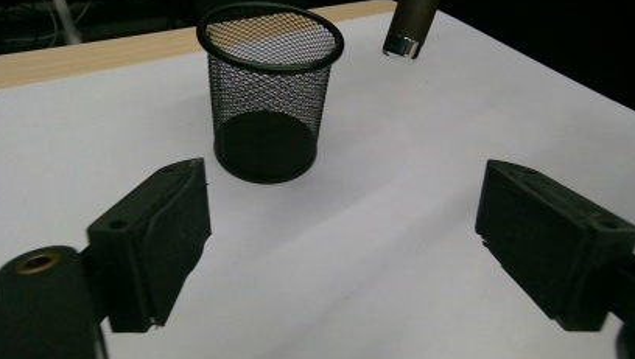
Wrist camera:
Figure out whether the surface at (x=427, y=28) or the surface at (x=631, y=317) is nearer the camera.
surface at (x=631, y=317)
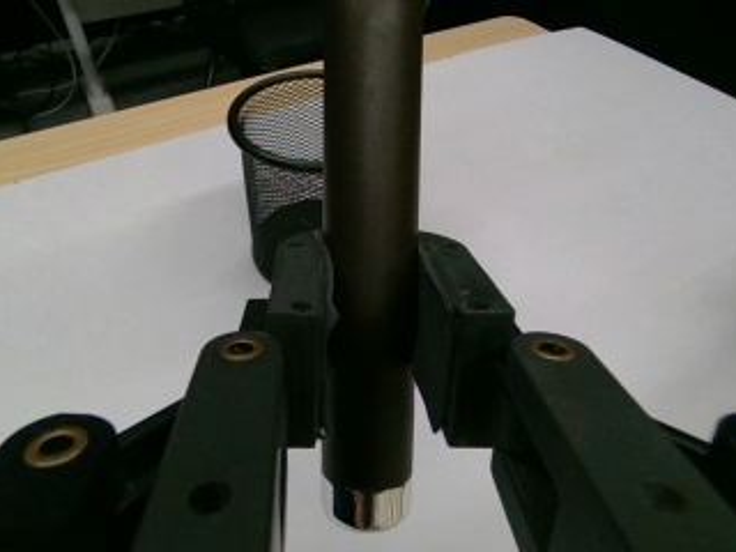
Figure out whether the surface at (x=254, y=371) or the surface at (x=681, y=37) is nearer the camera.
surface at (x=254, y=371)
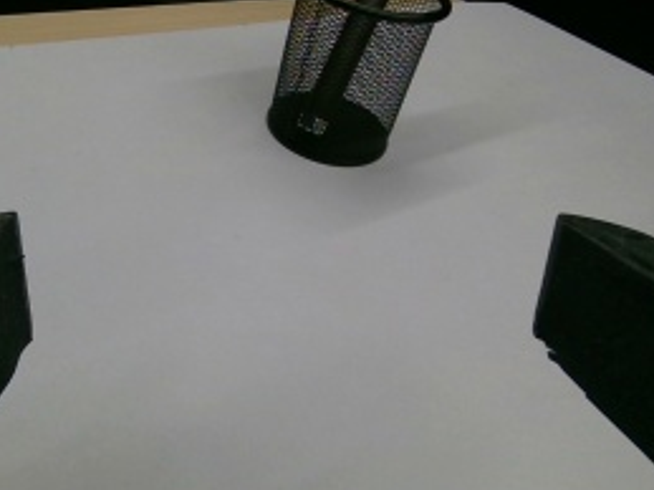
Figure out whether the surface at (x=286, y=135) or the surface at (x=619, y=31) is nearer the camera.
surface at (x=286, y=135)
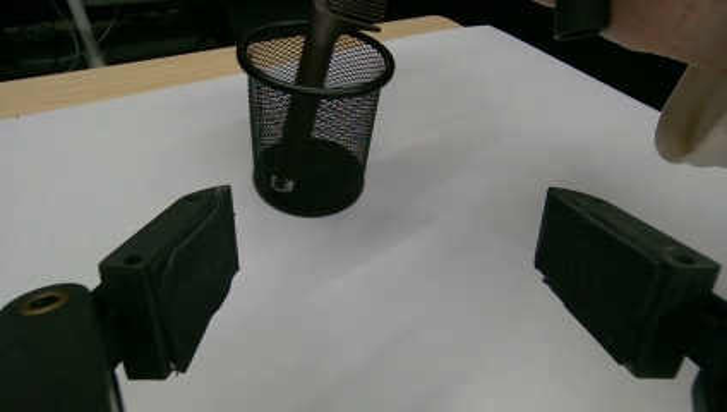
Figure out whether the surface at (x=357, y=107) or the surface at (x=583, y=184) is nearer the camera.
surface at (x=357, y=107)
